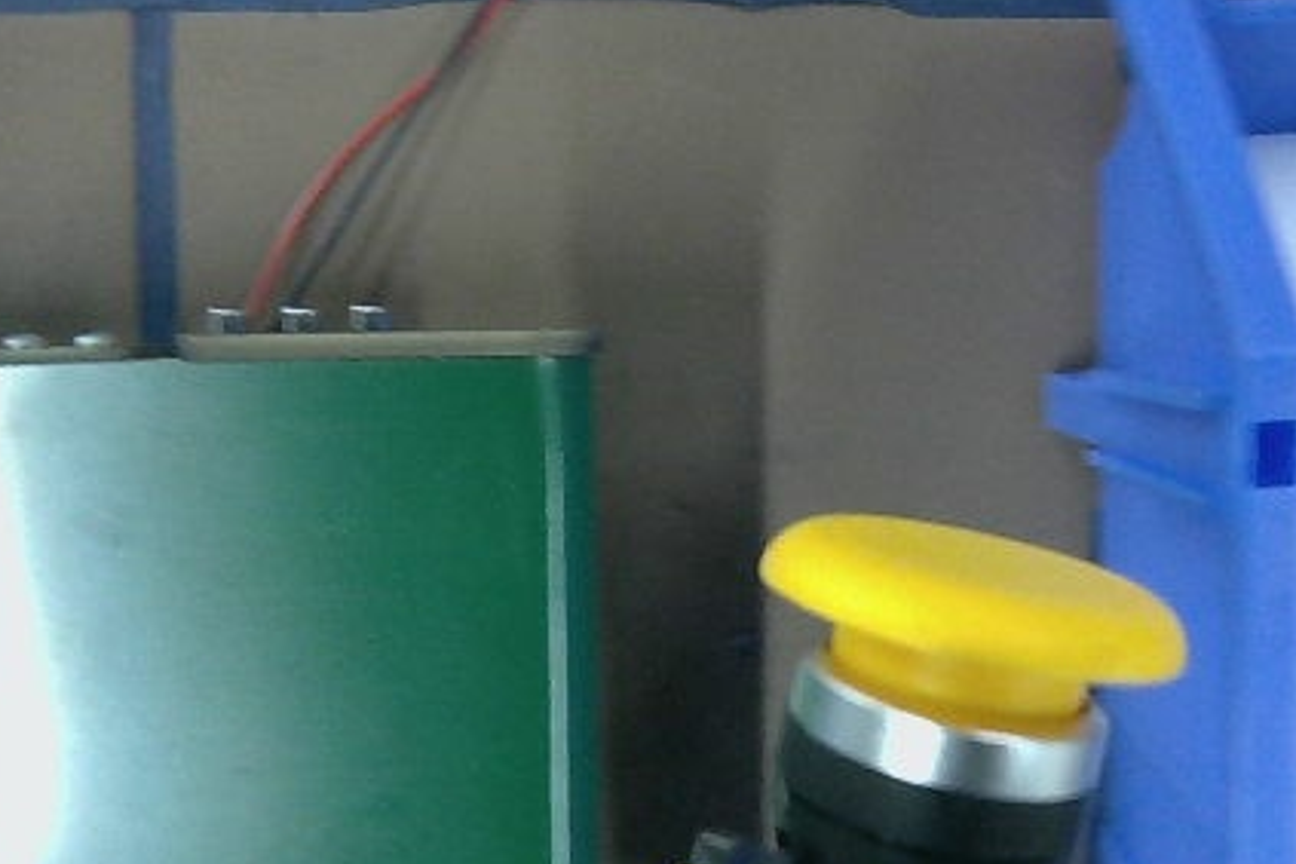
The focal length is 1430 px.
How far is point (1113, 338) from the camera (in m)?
0.33
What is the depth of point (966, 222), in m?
0.35
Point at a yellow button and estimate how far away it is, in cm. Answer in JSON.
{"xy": [969, 629], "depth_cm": 12.9}
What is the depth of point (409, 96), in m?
0.34
